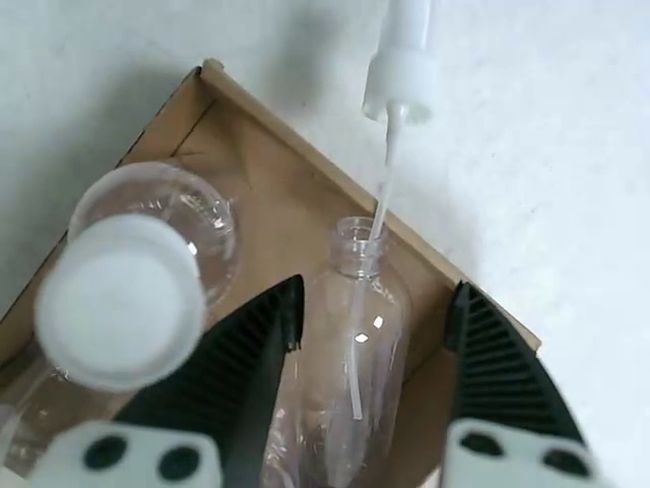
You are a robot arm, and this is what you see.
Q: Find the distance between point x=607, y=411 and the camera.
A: Close to 9.7 in.
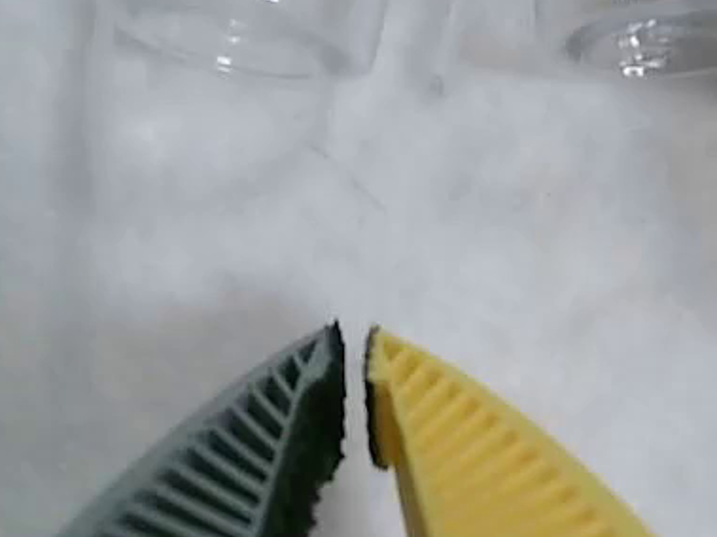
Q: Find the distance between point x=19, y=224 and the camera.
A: Close to 6.5 in.
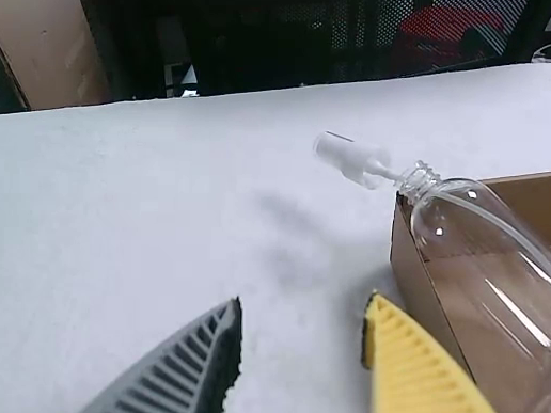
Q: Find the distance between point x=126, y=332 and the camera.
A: Close to 10.4 in.
